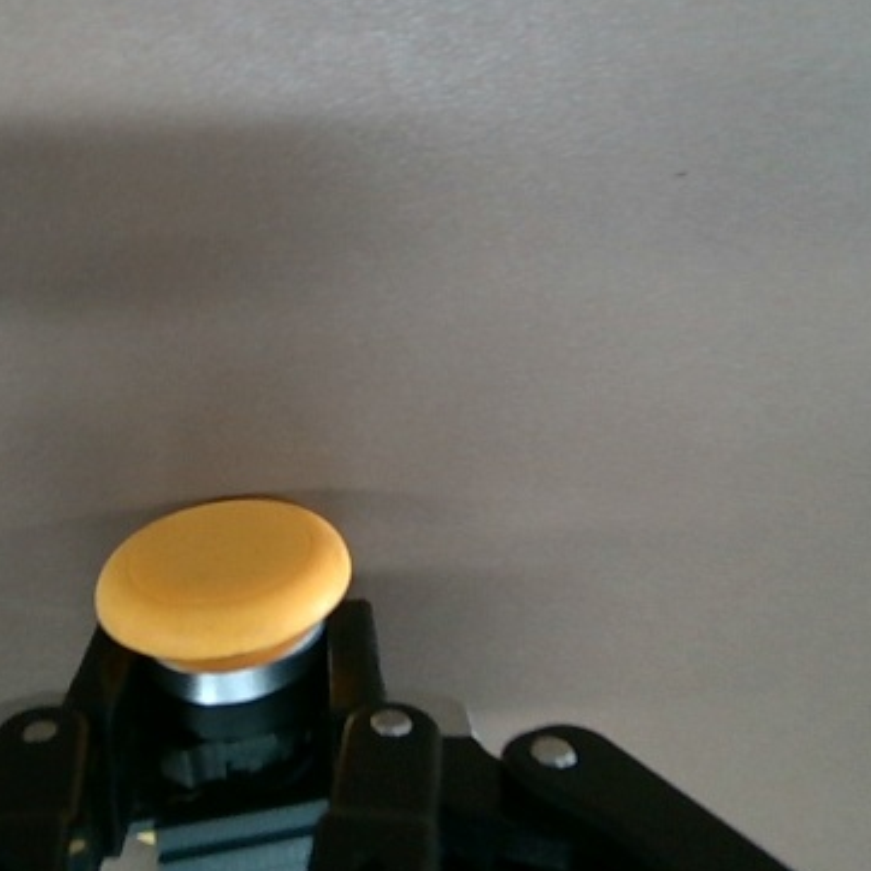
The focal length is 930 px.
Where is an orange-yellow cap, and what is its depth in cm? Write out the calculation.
Location: (215, 585)
Edge pixels: (99, 584), (347, 584)
Size in the image = 347 − 99 = 248 px
True size ≈ 3.7 cm
Depth = focal length × true size ÷ size in the image = 930 × 3.7 ÷ 248 = 13.9 cm
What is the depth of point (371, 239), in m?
0.148
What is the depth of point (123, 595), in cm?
13.6
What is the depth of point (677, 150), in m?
0.149
